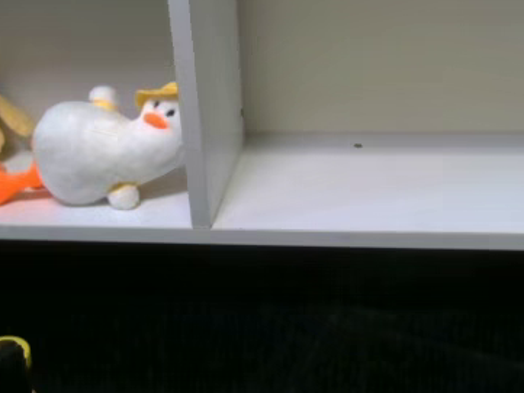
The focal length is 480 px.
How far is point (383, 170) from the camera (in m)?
0.403
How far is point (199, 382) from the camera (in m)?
0.320
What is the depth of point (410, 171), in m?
0.398
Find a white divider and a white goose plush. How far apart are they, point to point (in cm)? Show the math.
White divider: at (219, 131), depth ≈ 35.3 cm
White goose plush: at (103, 152), depth ≈ 33.1 cm
Gap across the image ≈ 8.2 cm
Depth gap = 35.3 - 33.1 = 2.2 cm
Total distance = √(gap across the image² + depth gap²) = √(8.2² + 2.2²) = 8.5 cm
